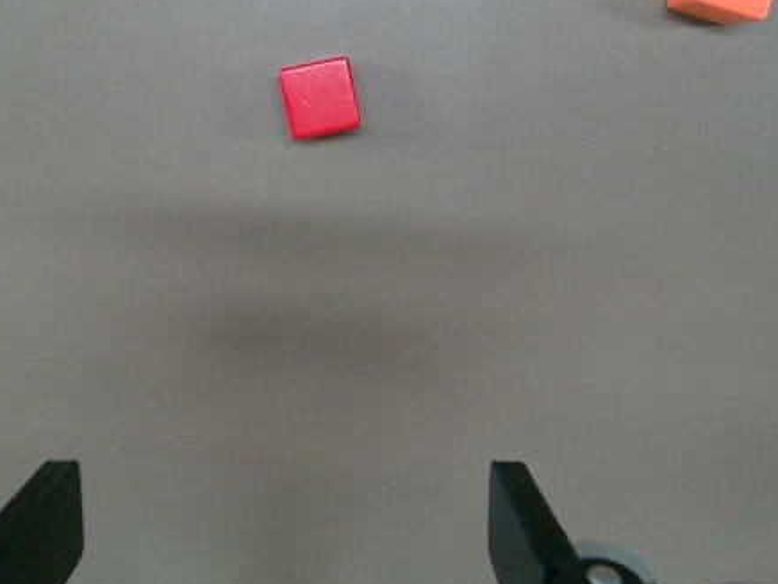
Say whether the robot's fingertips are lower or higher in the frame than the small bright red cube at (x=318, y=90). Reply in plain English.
In the frame, the robot's fingertips appear lower than the small bright red cube at (x=318, y=90).
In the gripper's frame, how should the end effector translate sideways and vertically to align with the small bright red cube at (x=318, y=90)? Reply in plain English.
Aligning the claw with the small bright red cube at (x=318, y=90) in the gripper frame takes 0.1 inches to the right and 4.7 inches up.
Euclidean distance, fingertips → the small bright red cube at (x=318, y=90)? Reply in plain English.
The small bright red cube at (x=318, y=90) is located 13.5 inches from the end effector's fingertips.
